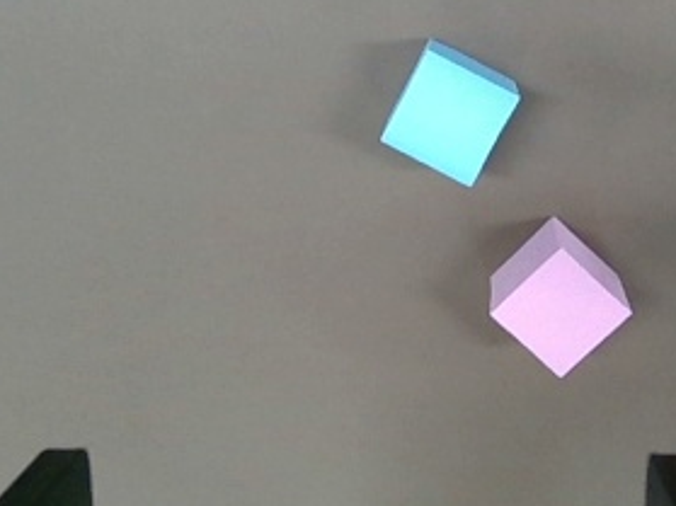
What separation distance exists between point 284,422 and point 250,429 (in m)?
0.025

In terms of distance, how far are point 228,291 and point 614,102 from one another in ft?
0.933

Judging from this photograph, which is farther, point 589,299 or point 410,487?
point 410,487

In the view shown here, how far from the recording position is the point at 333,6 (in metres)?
0.577

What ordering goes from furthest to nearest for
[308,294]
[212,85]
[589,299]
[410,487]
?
[410,487], [308,294], [212,85], [589,299]

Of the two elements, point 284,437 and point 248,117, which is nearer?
point 248,117

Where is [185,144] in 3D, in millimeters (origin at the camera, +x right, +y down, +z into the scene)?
(-98, -72, 619)

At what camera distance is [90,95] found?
61.5 centimetres

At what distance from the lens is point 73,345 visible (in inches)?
26.65

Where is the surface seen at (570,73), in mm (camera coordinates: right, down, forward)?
(146, -113, 573)

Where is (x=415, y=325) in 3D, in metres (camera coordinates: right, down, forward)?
(0.053, 0.048, 0.643)

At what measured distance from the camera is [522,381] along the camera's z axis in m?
0.648

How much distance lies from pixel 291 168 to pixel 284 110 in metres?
0.039

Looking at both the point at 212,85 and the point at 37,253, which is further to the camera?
the point at 37,253

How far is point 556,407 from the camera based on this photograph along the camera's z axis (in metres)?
0.652

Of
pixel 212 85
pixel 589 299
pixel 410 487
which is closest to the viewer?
pixel 589 299

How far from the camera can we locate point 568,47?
568 mm

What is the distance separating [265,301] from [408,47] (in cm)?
19.8

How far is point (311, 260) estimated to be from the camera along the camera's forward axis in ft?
2.085

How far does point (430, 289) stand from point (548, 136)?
0.130m

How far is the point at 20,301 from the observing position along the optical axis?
0.670 meters

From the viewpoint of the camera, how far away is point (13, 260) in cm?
66.0

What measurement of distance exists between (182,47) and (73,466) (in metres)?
0.475
